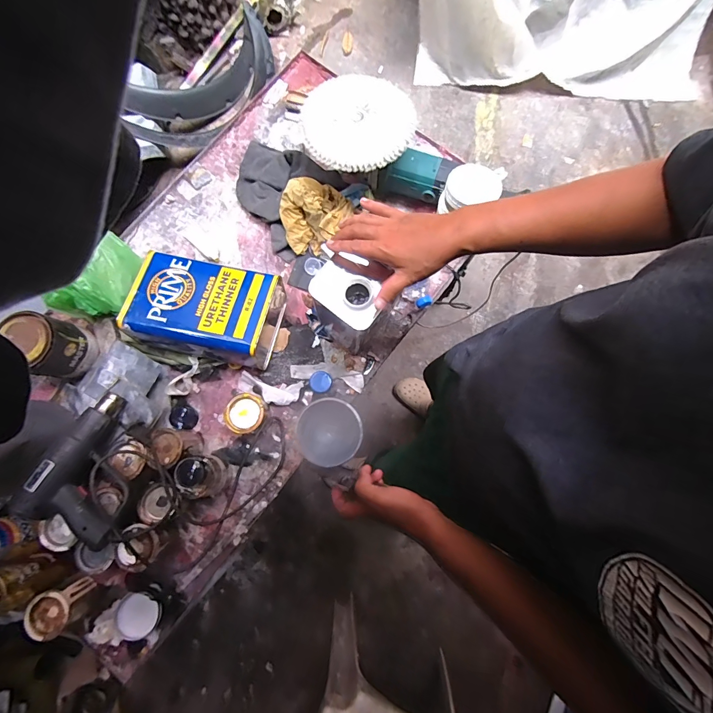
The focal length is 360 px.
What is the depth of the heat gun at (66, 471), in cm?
61.8
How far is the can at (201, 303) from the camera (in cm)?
69.5
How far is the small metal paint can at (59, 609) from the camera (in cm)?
62.6
